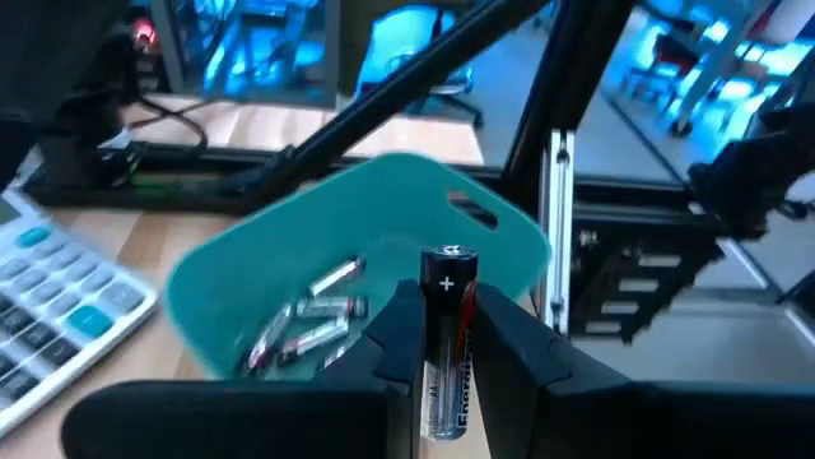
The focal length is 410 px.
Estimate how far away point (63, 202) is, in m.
0.32
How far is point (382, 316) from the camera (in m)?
0.08
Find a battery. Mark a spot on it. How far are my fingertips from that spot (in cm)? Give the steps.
Where the fingertips would meet: at (449, 307), depth ≈ 11.0 cm
Battery: at (324, 306), depth ≈ 26.4 cm
Forward = object depth − fingertip depth = 26.4 − 11.0 = 15.4 cm
Right of the fingertips ≈ -6.6 cm
Down from the fingertips ≈ 2.7 cm
Total distance = √(forward² + right² + down²) = √(15.4² + (-6.6)² + 2.7²) = 17.0 cm
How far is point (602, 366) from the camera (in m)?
0.06
